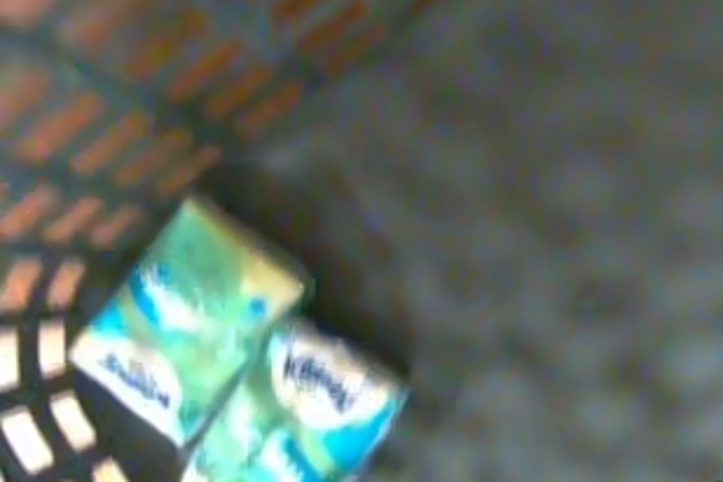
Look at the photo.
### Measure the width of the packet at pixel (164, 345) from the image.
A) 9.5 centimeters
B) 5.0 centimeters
B

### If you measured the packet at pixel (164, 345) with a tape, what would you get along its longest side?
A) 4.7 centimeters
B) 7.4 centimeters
B

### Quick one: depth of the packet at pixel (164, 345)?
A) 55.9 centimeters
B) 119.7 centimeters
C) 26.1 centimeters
C

